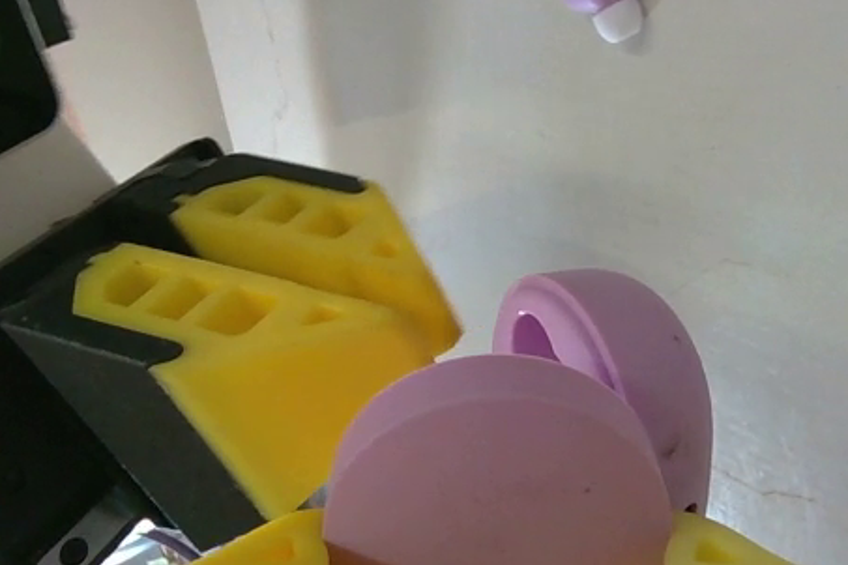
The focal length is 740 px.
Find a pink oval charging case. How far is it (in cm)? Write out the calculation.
Position in the image: (498, 528)
Edges: (330, 550), (663, 550)
Apparent size = 663 - 330 = 333 px
Physical size: about 3.6 cm
Depth = focal length * physical size / apparent size = 740 * 3.6 / 333 = 8.0 cm
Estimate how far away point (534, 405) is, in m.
0.075
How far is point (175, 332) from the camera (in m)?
0.118
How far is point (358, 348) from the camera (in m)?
0.116
